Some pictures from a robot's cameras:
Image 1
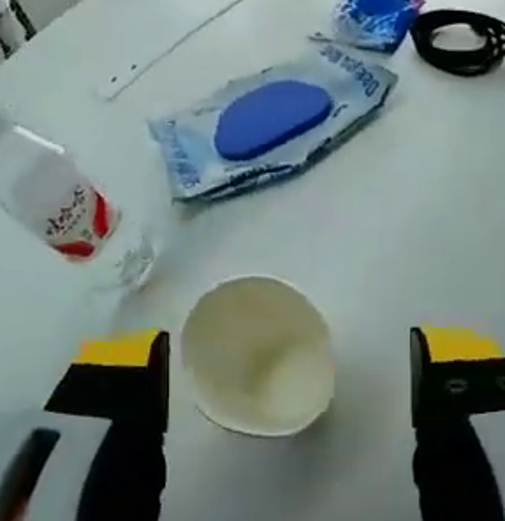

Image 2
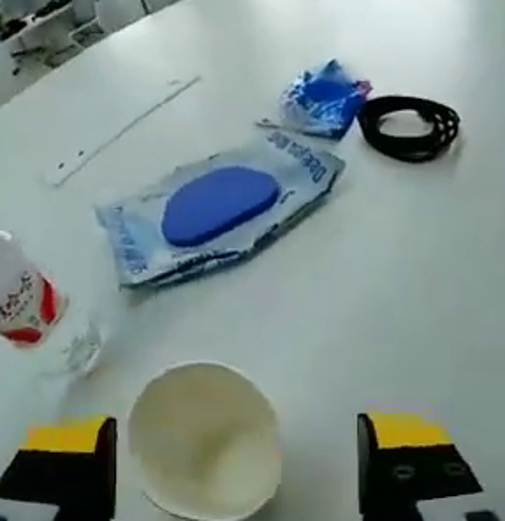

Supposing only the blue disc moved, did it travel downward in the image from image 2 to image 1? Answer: no
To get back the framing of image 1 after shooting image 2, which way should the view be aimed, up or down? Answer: down
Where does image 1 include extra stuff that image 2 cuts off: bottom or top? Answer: bottom
